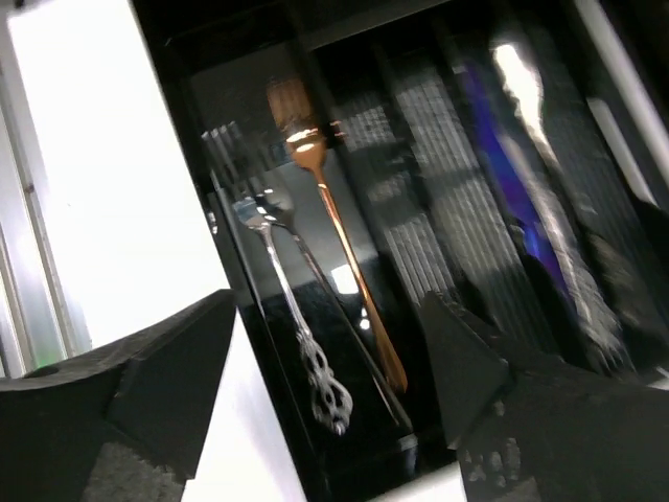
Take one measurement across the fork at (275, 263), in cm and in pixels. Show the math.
True span ≈ 21.3 cm
Endpoints: (223, 126), (340, 434)
Span in pixels = sqrt((340 - 223)^2 + (434 - 126)^2) = 329 px
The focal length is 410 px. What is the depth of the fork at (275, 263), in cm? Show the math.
Distance = focal length * true span / span in pixels = 410 * 21.3 / 329 = 26.5 cm
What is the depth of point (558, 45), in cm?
28.3
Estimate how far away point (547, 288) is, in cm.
26.0
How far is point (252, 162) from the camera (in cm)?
27.4
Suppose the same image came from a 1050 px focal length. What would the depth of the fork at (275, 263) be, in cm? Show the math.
Distance = focal length * true span / span in pixels = 1050 * 21.3 / 329 = 68.0 cm
